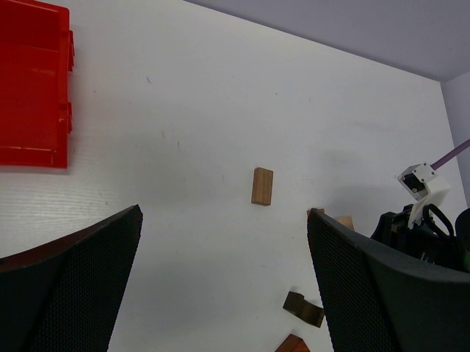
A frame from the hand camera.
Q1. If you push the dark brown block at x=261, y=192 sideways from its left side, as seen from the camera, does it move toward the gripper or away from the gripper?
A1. Away from the gripper

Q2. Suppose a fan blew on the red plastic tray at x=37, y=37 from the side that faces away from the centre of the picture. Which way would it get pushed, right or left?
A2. Right

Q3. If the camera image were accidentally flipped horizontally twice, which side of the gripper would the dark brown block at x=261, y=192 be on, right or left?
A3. Right

